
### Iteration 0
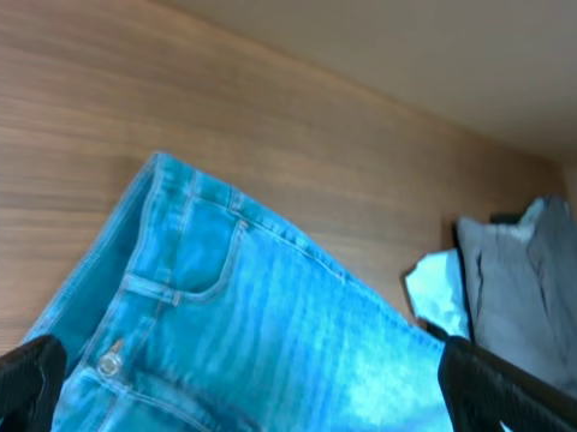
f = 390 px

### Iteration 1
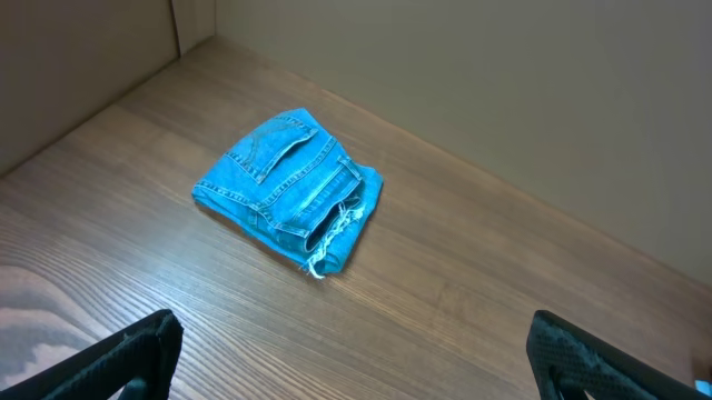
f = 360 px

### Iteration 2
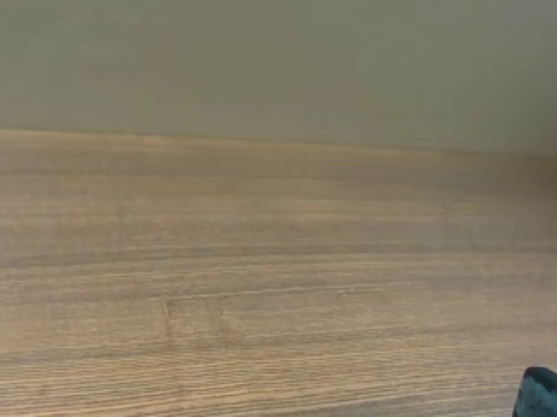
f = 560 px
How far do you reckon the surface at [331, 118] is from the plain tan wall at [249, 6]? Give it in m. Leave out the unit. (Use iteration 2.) 0.17
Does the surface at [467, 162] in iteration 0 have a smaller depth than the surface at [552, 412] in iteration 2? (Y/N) N.
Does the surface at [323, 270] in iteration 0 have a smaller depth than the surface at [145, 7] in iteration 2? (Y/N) Y.
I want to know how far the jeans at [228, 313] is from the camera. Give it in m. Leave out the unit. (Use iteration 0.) 0.36
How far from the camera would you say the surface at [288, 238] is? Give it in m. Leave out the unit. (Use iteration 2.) 0.49
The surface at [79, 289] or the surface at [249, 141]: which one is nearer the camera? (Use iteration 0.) surface at [79, 289]
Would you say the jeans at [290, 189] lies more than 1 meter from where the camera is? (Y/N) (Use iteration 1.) N.
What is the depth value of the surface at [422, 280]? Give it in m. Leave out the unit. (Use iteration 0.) 0.55
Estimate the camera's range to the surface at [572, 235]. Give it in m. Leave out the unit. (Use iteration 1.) 0.71
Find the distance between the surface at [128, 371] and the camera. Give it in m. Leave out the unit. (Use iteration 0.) 0.30
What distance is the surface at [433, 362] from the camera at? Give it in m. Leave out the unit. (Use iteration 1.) 0.50
